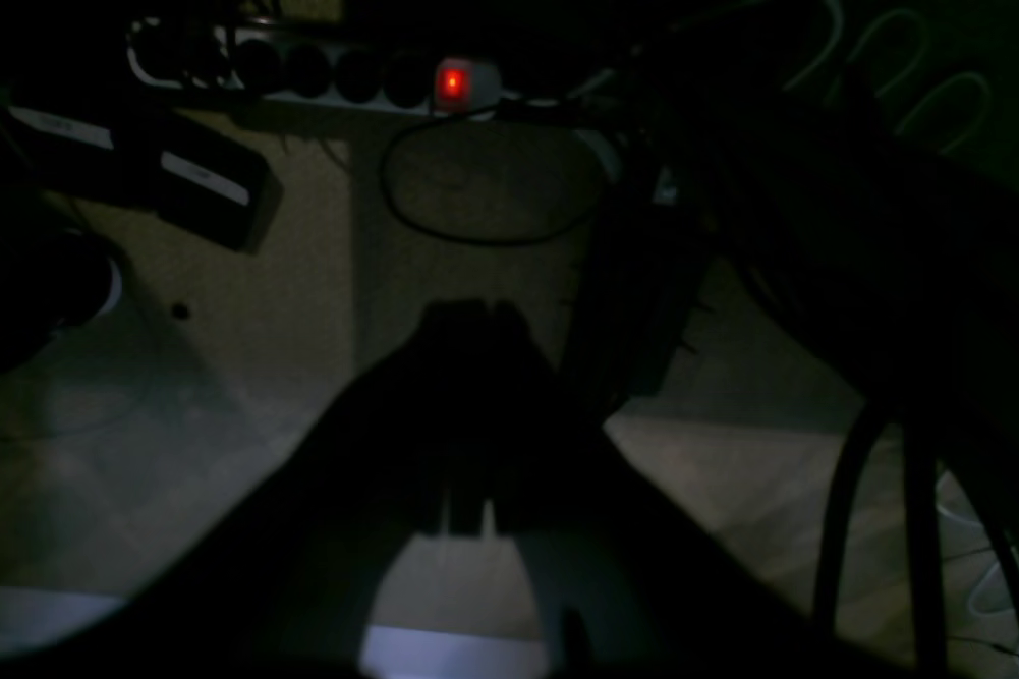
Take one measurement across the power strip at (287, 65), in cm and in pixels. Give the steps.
Real span ≈ 32.4 cm
Edges: (128, 48), (501, 89)
Apparent span = √((501 − 128)² + (89 − 48)²) = 375 px
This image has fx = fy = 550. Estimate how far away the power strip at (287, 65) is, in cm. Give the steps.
Distance = focal length × real span ÷ apparent span = 550 × 32.4 ÷ 375 = 47.5 cm
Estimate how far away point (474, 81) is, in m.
0.479
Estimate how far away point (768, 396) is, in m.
0.741
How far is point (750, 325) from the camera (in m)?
0.687
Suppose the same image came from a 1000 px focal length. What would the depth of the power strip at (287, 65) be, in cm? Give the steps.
Distance = focal length × real span ÷ apparent span = 1000 × 32.4 ÷ 375 = 86.4 cm
